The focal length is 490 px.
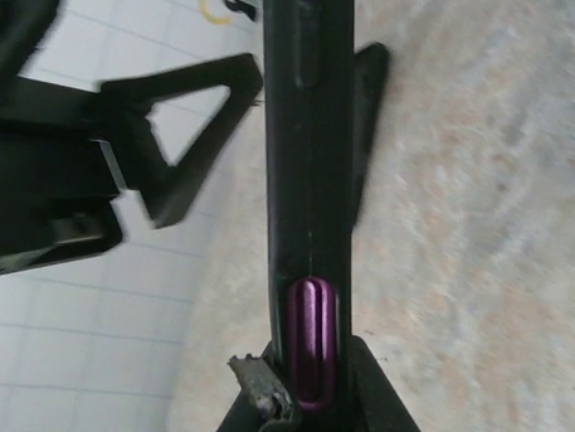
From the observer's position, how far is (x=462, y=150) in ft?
0.91

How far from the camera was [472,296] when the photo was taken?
0.25 meters

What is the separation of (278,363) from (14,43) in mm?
83

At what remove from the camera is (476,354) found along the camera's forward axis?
239 millimetres

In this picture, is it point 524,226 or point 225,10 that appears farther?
point 225,10

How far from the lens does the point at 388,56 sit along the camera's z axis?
1.202 feet

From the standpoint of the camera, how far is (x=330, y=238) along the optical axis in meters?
0.06

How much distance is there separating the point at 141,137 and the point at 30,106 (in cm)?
4.2

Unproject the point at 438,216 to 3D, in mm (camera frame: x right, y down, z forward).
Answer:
(88, 0, 283)

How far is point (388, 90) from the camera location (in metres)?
0.36

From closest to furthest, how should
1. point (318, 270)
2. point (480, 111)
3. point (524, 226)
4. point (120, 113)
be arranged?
1. point (318, 270)
2. point (120, 113)
3. point (524, 226)
4. point (480, 111)

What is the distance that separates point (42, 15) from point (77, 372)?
2.339ft

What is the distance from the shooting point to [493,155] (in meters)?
0.25

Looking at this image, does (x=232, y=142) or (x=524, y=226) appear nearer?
(x=524, y=226)

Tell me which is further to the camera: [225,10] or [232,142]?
[225,10]

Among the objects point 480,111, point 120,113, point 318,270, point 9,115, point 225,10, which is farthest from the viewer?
point 225,10

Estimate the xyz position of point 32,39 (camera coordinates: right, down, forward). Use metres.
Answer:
(-0.052, -0.036, 0.099)

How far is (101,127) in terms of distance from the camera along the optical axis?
0.21 metres

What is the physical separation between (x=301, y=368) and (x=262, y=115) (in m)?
0.58

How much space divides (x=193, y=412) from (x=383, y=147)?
42.6 centimetres

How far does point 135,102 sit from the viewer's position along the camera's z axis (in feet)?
0.67

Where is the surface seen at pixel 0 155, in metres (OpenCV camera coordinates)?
(-0.097, -0.021, 0.168)

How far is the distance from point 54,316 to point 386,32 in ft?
1.93
